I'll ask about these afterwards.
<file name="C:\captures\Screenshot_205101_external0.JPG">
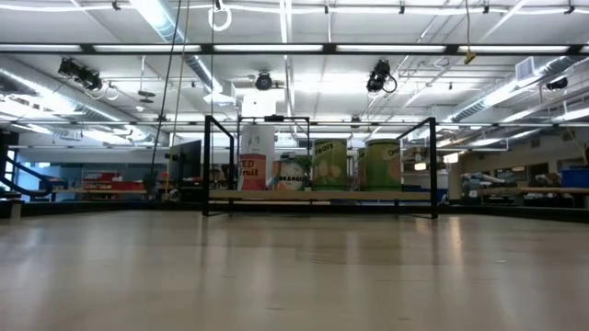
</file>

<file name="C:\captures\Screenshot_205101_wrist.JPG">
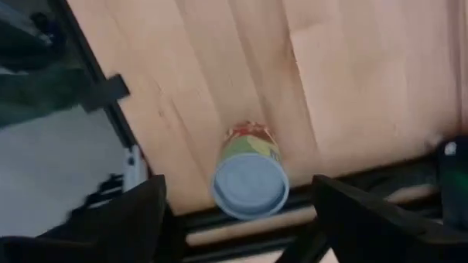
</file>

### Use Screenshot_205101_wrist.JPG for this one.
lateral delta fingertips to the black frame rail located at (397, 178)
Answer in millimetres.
Estimate: 190 mm to the right.

